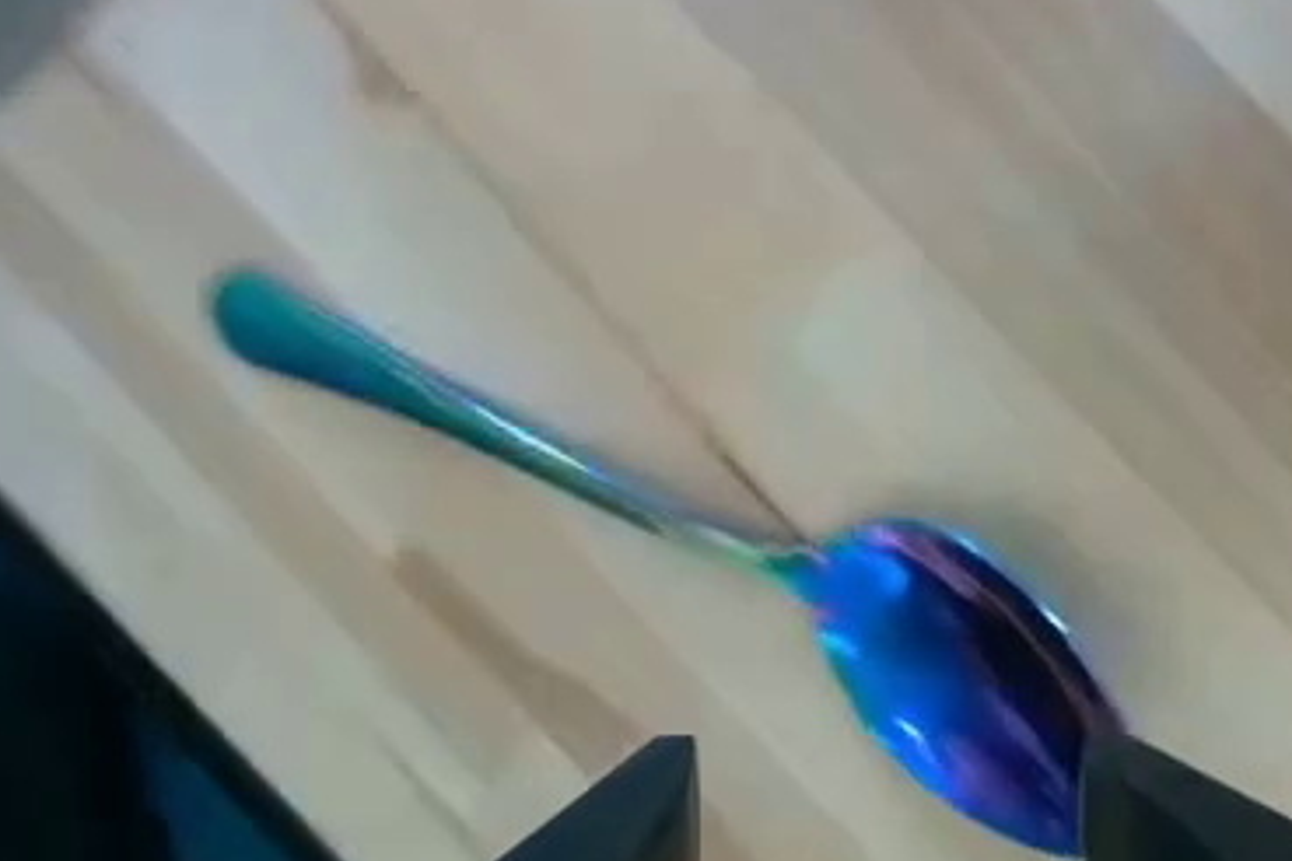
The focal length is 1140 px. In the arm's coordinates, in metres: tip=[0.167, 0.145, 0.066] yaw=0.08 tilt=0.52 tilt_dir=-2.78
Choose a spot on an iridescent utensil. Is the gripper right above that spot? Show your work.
Iridescent utensil: pixel (971, 691)
Going straight down, the gripper lands at: (1119, 516)
Gap right in the image ≈ -0.013 m
Gap up in the image ≈ -0.023 m
Image right, in the arm's axes = (cos(yaw), sin(yaw)) = (cos(0.08), sin(0.08)) = (0.997, 0.080)
Image up, in the arm's axes = (-sin(yaw), cos(yaw)) = (-0.080, 0.997)
Move = gap right * image right + gap up * image up = -0.013 * (0.997, 0.080) + (-0.023) * (-0.080, 0.997) = (-0.011, -0.024) m
Goal = tip + move = (0.167, 0.145) + (-0.011, -0.024) = (0.156, 0.121) m
Length of the move = sqrt((-0.011)^2 + (-0.024)^2) = 0.026 m
Lined up (within 0.02 m)? 0.026 >= 0.02, so no
